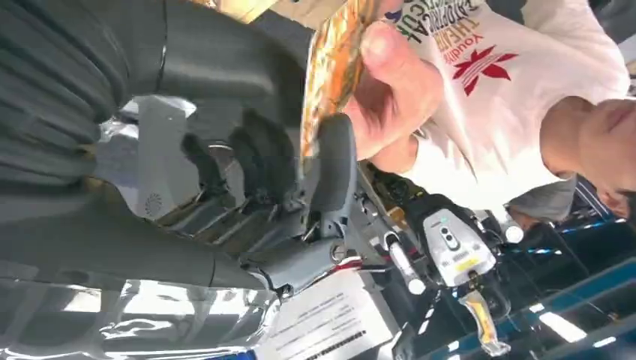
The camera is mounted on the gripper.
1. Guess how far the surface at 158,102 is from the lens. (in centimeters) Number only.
148.2
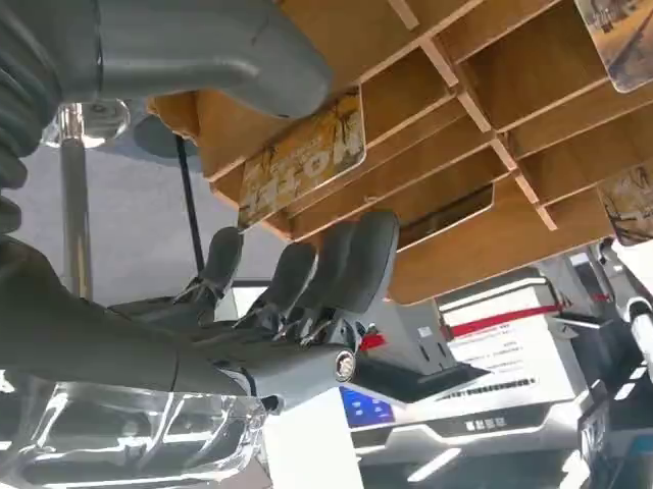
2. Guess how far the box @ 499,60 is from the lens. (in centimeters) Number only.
17.1
